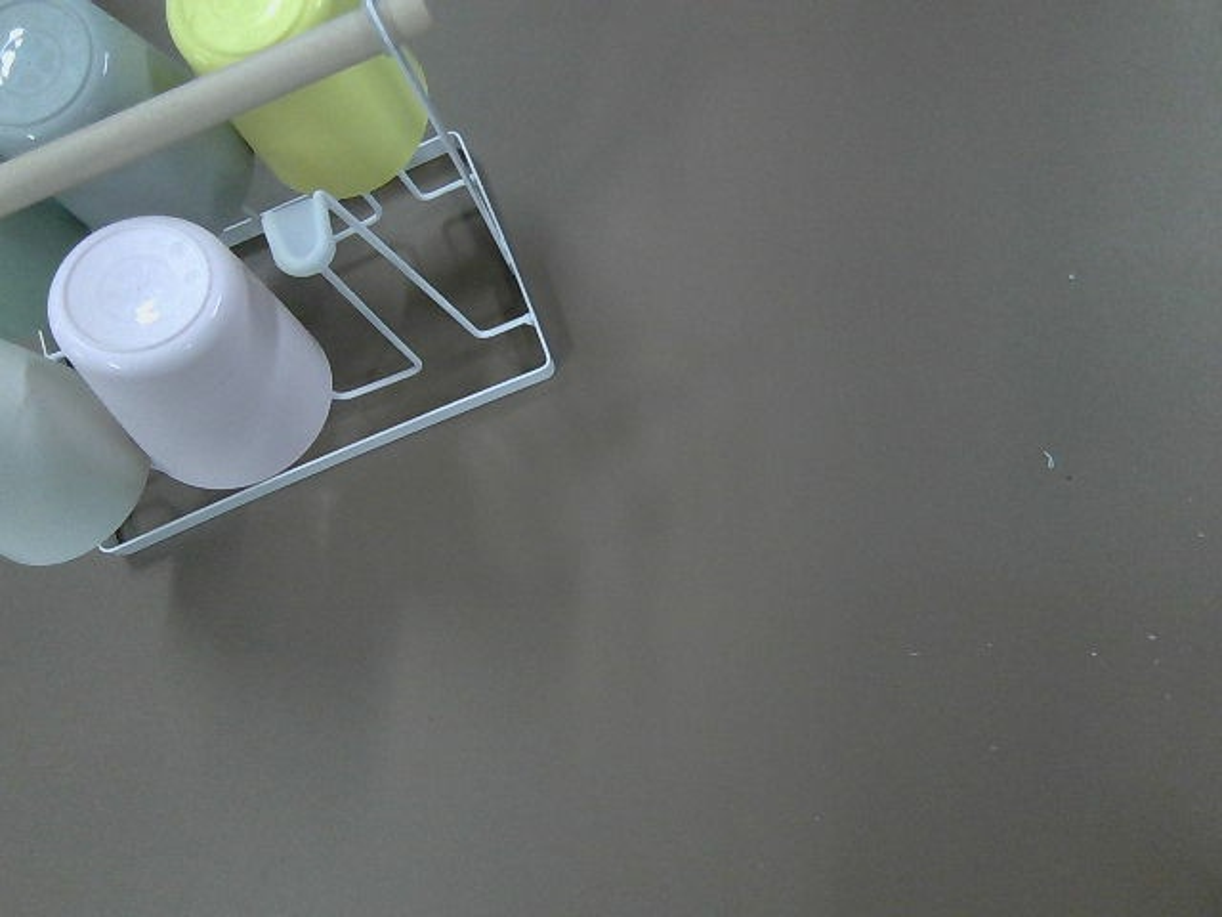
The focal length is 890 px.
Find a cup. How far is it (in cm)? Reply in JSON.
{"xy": [176, 335], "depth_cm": 26.4}
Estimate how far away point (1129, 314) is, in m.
0.398
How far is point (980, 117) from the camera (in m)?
0.422
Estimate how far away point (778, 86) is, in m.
0.434
